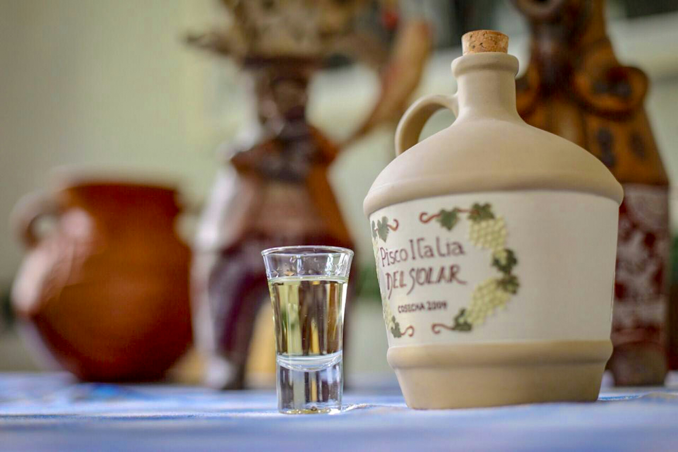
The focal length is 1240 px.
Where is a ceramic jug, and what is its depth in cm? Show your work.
Location: (494, 248)
Endpoints: (470, 33), (508, 402)
Size in the image = sqrt((508 - 470)**2 + (402 - 33)**2) = 371 px
True size ~ 18.3 cm
Distance from the camera = focal length * true size / size in the image = 1240 * 18.3 / 371 = 61.2 cm
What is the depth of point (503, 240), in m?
0.604
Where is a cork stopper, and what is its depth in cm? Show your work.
Location: (484, 42)
Endpoints: (461, 43), (508, 41)
Size in the image = sqrt((508 - 461)**2 + (43 - 41)**2) = 47 px
True size ~ 2.5 cm
Distance from the camera = focal length * true size / size in the image = 1240 * 2.5 / 47 = 66.0 cm
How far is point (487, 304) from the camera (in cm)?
60.5
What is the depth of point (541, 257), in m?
0.604
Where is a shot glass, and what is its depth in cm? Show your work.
Location: (308, 325)
Endpoints: (306, 246), (310, 412)
Size in the image = sqrt((310 - 306)**2 + (412 - 246)**2) = 166 px
True size ~ 8.5 cm
Distance from the camera = focal length * true size / size in the image = 1240 * 8.5 / 166 = 63.5 cm
